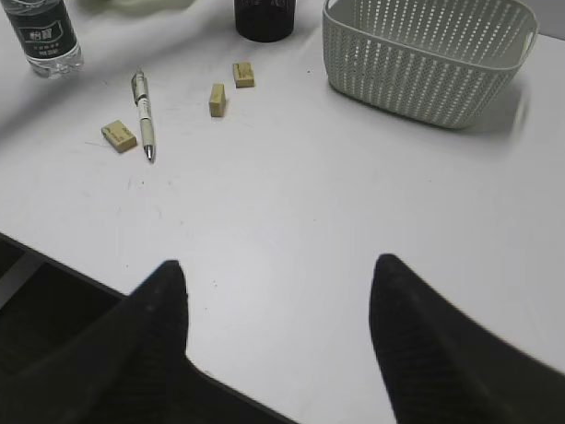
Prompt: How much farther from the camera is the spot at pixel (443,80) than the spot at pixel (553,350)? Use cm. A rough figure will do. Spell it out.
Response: Nine centimetres.

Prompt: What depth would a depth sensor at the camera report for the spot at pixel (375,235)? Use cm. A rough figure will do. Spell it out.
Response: Forty centimetres.

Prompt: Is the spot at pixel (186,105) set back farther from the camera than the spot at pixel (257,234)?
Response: Yes.

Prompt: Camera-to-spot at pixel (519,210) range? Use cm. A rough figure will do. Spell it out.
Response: Forty-two centimetres.

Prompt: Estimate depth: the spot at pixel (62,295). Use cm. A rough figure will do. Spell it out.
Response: One hundred fifteen centimetres.

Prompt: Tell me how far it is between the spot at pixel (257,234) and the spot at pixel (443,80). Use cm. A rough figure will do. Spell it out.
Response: Twenty-three centimetres.

